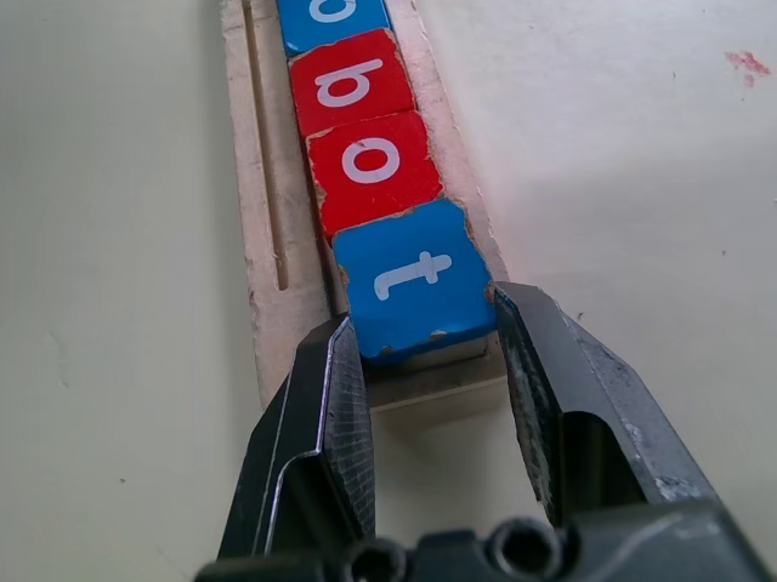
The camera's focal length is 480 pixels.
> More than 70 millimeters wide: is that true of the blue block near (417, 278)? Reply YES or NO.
NO
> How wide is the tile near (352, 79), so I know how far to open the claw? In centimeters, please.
2.9 centimeters, roughly.
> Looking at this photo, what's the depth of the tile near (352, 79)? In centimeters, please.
I'd say 12.3 centimeters.
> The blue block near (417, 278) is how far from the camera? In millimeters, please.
Looks like 97 millimeters.
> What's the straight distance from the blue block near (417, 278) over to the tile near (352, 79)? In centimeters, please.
roughly 6.0 centimeters
